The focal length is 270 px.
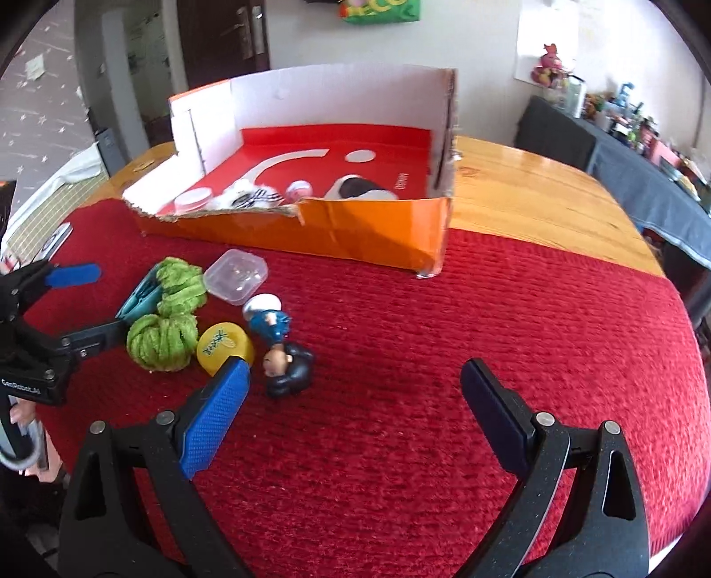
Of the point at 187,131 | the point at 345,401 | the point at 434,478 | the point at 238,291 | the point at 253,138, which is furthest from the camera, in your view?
the point at 253,138

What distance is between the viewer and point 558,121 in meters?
0.530

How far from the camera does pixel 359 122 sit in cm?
24.7

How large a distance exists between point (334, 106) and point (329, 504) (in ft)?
1.014

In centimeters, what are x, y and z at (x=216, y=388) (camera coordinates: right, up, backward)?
(-4.0, -3.0, -6.9)

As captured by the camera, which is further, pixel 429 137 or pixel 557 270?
pixel 429 137

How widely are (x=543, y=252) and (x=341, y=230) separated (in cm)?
14.0

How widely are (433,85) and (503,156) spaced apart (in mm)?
141

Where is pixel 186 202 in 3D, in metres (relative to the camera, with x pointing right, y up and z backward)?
(-0.130, 0.064, -0.178)

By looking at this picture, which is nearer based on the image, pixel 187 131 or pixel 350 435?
pixel 350 435

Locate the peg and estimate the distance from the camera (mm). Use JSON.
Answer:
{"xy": [142, 298], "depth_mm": 124}

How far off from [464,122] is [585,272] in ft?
3.519

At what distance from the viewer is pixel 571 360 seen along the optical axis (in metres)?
0.102

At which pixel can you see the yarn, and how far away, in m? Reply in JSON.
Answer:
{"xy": [162, 340], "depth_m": 0.095}

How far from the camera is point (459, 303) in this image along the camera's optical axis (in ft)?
0.427

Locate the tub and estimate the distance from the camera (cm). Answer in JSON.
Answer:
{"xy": [225, 347], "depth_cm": 10.6}

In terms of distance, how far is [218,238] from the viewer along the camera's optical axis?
0.158 m

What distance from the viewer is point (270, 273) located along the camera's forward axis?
147 millimetres

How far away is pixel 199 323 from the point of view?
0.411 feet

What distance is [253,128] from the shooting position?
269mm
